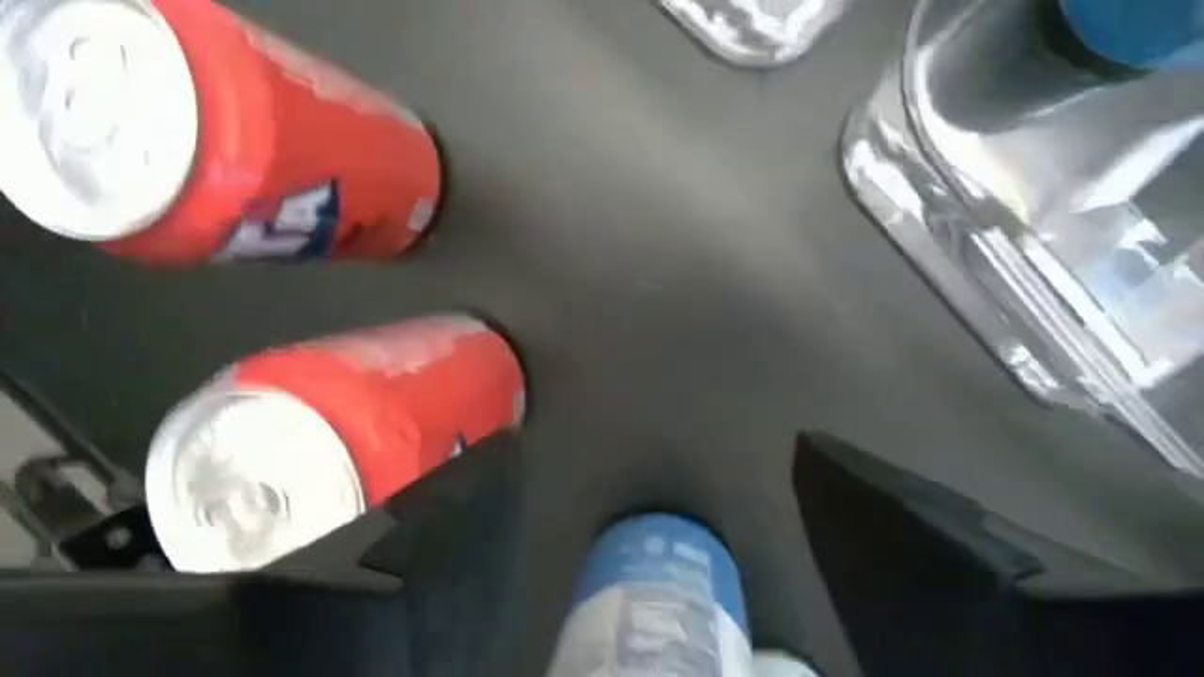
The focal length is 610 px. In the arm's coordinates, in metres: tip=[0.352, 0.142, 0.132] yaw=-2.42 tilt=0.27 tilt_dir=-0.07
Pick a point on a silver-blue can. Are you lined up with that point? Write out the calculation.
Silver-blue can: at (651, 583)
Where the gripper would land: (698, 336)
Error right in the picture ≈ -0.011 m
Error up in the picture ≈ -0.072 m
Picture right, in the arm's axes = (cos(yaw), sin(yaw)) = (cos(-2.42), sin(-2.42)) = (-0.751, -0.661)
Picture up, in the arm's axes = (-sin(yaw), cos(yaw)) = (0.661, -0.751)
Move = error right × picture right + error up × picture up = -0.011 × (-0.751, -0.661) + (-0.072) × (0.661, -0.751) = (-0.039, 0.061) m
New position = tip + move = (0.352, 0.142) + (-0.039, 0.061) = (0.313, 0.203) m
Length of the move = √((-0.039)² + 0.061²) = 0.072 m
Lined up (within 0.02 m)? 0.072 ≥ 0.02, so no
